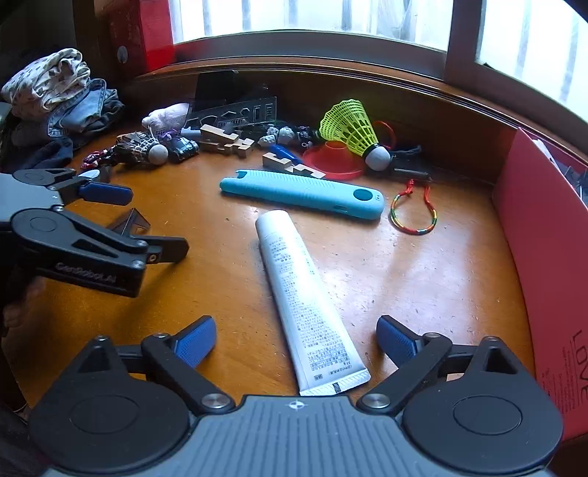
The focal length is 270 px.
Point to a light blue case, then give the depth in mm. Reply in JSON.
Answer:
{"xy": [301, 193], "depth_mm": 232}

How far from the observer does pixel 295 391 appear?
0.136 meters

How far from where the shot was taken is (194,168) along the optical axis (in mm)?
293

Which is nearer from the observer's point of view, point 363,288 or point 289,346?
point 289,346

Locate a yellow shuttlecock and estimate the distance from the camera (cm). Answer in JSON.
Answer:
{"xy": [349, 125], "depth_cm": 26.8}

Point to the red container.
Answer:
(544,235)

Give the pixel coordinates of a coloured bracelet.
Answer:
(413, 217)

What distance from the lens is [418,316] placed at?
16.8 centimetres

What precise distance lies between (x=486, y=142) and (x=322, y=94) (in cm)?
21.3

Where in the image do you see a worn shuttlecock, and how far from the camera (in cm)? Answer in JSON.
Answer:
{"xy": [147, 150], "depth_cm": 28.6}

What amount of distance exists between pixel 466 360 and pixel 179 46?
28.12 inches

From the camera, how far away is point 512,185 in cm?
21.2

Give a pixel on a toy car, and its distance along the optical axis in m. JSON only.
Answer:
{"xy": [184, 149], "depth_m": 0.303}

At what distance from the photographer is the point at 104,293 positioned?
179 mm

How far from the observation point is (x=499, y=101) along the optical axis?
10.73 inches

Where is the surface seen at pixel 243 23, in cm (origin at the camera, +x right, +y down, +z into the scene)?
(-12.6, -54.3, 45.7)

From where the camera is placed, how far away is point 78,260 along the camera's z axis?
0.103 m

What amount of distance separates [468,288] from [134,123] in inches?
23.99

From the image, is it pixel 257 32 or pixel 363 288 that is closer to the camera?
pixel 363 288

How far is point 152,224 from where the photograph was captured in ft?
0.753

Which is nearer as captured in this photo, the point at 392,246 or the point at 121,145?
the point at 392,246

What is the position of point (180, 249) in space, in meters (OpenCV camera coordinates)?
(-0.087, -0.004, 0.192)

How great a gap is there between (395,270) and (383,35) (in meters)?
0.491
